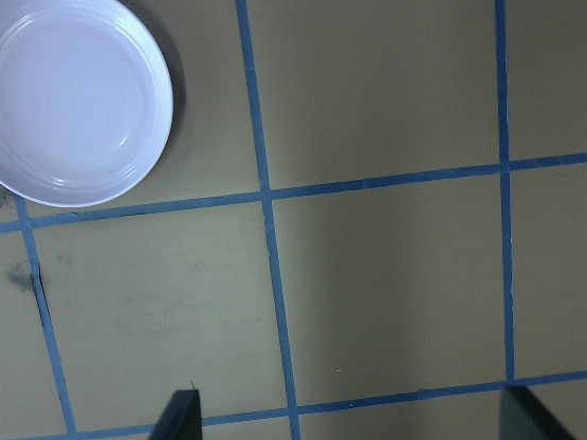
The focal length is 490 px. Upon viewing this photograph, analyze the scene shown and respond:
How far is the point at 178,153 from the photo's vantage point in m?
0.481

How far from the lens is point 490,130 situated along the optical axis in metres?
0.475

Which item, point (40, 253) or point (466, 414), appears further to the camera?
point (466, 414)

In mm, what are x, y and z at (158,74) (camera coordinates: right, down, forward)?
(-124, -134, 453)

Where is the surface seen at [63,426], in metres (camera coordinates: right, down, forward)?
(-0.249, 0.225, 0.539)

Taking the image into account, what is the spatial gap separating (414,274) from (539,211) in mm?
143

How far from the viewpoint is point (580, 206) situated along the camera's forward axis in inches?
19.24

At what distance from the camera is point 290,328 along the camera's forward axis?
51.6cm

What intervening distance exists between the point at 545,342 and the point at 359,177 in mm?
273

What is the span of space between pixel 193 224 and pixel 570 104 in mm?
392

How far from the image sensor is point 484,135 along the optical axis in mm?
476

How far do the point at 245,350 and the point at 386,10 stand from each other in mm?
368

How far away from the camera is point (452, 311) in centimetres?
51.2

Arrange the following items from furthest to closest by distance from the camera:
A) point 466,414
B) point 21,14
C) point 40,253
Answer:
point 466,414, point 40,253, point 21,14

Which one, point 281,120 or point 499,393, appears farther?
point 499,393

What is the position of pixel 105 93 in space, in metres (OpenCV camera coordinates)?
(-0.177, -0.119, 0.468)

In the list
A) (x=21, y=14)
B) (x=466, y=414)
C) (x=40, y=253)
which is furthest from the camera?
(x=466, y=414)

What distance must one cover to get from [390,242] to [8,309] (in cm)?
39.9

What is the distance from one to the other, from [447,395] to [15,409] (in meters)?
0.469

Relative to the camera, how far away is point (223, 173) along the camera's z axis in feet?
1.591

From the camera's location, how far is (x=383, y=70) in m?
0.465

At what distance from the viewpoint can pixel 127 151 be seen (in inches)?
18.73
